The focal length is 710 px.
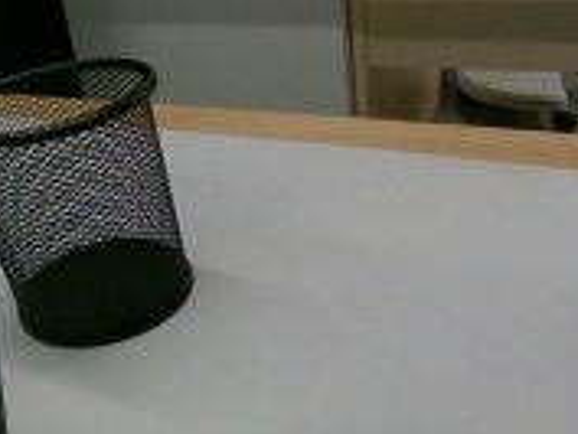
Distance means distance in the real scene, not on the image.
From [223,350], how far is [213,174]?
175 mm

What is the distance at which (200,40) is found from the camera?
1.690 m

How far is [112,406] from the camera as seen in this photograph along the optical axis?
266 millimetres

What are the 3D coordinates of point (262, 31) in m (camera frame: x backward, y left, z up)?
(-1.610, 0.059, 0.408)

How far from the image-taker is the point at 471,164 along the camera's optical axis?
1.367ft

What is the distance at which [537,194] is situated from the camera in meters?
0.378

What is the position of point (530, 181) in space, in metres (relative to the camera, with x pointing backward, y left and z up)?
(-0.391, -0.130, 0.019)

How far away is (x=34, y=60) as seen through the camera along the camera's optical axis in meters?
1.593

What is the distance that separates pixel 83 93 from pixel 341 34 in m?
1.269

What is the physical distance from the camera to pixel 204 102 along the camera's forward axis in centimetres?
177.1

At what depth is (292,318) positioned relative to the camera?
304mm

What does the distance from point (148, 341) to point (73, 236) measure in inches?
2.18

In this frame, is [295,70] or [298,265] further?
[295,70]

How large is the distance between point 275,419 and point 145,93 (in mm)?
135

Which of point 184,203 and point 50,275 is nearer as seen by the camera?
point 50,275

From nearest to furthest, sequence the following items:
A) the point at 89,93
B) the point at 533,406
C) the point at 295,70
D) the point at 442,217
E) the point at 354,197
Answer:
the point at 533,406
the point at 89,93
the point at 442,217
the point at 354,197
the point at 295,70

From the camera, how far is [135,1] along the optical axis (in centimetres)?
171.1

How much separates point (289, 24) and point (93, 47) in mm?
562

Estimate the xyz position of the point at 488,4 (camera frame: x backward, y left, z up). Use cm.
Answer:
(-141.7, -38.1, 40.5)

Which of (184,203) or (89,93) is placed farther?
(184,203)

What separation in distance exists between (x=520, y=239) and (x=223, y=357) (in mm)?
155

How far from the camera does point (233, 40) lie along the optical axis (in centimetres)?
165.0

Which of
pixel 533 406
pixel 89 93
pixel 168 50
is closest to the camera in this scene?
pixel 533 406
